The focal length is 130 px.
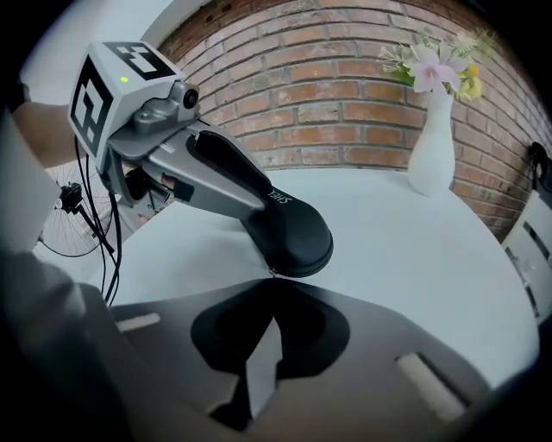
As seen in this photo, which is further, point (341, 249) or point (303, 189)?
point (303, 189)

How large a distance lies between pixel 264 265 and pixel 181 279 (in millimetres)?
111

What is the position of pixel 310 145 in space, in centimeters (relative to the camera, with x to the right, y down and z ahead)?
(9.8, -20.8, 34.5)

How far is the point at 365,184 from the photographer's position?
0.826 feet

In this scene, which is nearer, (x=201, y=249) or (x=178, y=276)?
(x=178, y=276)

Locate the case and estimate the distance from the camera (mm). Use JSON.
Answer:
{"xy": [290, 229], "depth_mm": 103}

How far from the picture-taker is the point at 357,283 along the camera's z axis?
0.103 meters

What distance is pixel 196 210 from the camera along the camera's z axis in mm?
288

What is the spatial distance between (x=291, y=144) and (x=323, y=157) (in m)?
0.102

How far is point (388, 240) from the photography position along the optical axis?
0.428ft

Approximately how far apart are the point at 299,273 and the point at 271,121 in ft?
1.333

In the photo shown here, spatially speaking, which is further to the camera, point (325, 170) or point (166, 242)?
point (325, 170)

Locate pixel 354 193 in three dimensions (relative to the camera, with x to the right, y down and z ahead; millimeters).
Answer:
(152, -45, 228)

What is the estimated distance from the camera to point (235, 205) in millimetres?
98

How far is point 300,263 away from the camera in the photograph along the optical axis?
0.092 meters

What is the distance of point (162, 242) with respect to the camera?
8.17 inches

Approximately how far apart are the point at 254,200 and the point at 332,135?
1.111ft

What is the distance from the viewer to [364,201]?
203 mm
